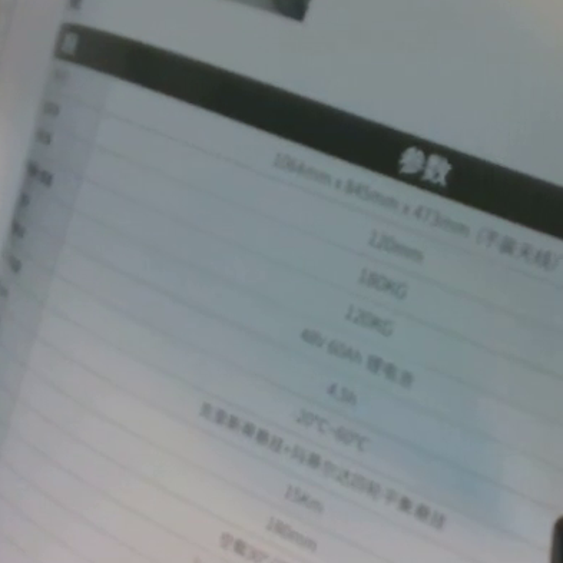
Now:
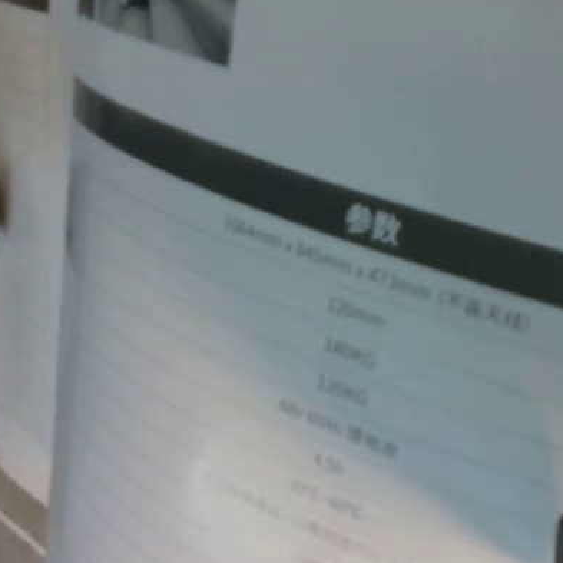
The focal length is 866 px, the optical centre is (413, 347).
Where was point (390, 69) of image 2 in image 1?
[377, 21]
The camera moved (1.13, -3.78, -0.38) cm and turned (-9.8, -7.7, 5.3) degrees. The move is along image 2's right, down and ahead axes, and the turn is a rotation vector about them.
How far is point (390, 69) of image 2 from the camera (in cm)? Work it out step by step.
Same point in image 1: (377, 21)
Lens distortion: small
Corrected for the turn = (377, 21) rotated by (9.8, 7.7, -5.3) degrees = (456, -162)
Parallax in y = -162 - 69 = -231 px
Pixels from centre = -162 - 347 = -509 px
Depth = (focal length * move down - pixels from centre * move ahead) / parallax = (866 * (-3.78) - (-509) * (-0.38)) / (-231) = (-3273.48 - 193.42) / (-231) = -3466.9 / (-231) = 15.0 cm
